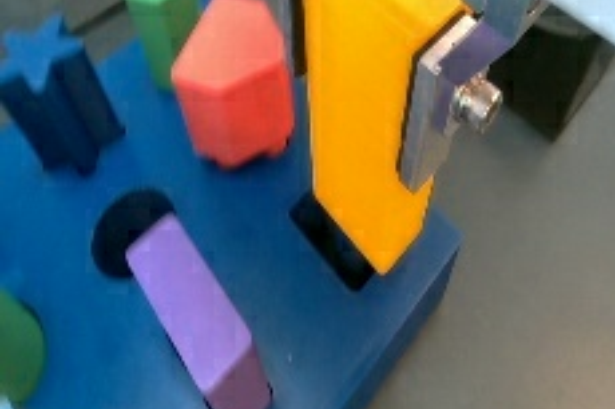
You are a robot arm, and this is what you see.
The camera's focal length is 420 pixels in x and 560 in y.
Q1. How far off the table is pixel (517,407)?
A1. 0.0 cm

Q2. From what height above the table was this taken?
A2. 23.3 cm

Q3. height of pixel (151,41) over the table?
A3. 7.8 cm

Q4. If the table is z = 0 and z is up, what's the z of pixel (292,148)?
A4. 5.0 cm

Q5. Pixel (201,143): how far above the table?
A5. 6.9 cm

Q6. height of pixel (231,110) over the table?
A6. 9.0 cm

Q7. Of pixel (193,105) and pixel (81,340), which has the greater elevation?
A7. pixel (193,105)

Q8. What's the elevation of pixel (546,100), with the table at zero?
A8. 2.1 cm

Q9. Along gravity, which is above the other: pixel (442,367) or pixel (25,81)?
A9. pixel (25,81)

